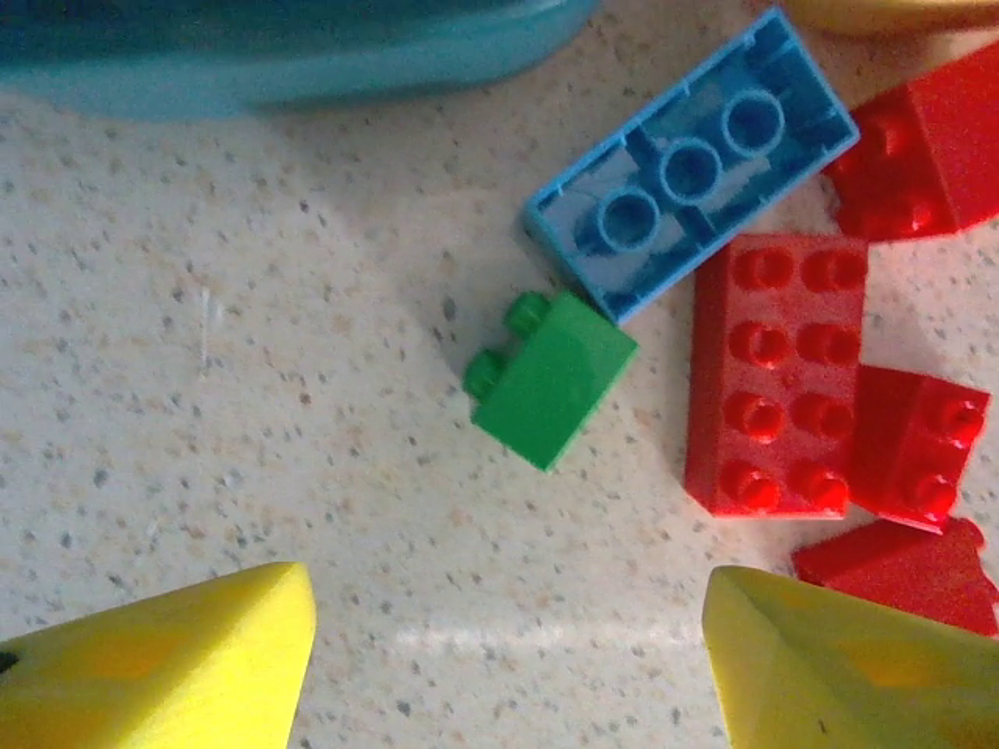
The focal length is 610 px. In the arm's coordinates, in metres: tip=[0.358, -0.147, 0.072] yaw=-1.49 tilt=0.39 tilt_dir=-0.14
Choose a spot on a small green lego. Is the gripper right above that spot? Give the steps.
Small green lego: pixel (554, 376)
Spot straight below the gripper: (488, 487)
Error right in the picture ≈ 0.011 m
Error up in the picture ≈ 0.030 m
Picture right, in the arm's axes = (cos(yaw), sin(yaw)) = (cos(-1.49), sin(-1.49)) = (0.081, -0.997)
Picture up, in the arm's axes = (-sin(yaw), cos(yaw)) = (0.997, 0.081)
Move = error right * picture right + error up * picture up = 0.011 * (0.081, -0.997) + 0.030 * (0.997, 0.081) = (0.031, -0.009) m
Goal = tip + move = (0.358, -0.147) + (0.031, -0.009) = (0.389, -0.156) m
Distance to move = sqrt(0.031^2 + (-0.009)^2) = 0.032 m
Lined up (within 0.02 m)? 0.032 >= 0.02, so no
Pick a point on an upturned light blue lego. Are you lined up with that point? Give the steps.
Upturned light blue lego: pixel (695, 156)
Spot straight below the gripper: (488, 487)
Error right in the picture ≈ 0.042 m
Error up in the picture ≈ 0.075 m
Picture right, in the arm's axes = (cos(yaw), sin(yaw)) = (cos(-1.49), sin(-1.49)) = (0.081, -0.997)
Picture up, in the arm's axes = (-sin(yaw), cos(yaw)) = (0.997, 0.081)
Move = error right * picture right + error up * picture up = 0.042 * (0.081, -0.997) + 0.075 * (0.997, 0.081) = (0.078, -0.036) m
Goal = tip + move = (0.358, -0.147) + (0.078, -0.036) = (0.436, -0.183) m
Distance to move = sqrt(0.078^2 + (-0.036)^2) = 0.086 m
Lined up (within 0.02 m)? 0.086 >= 0.02, so no
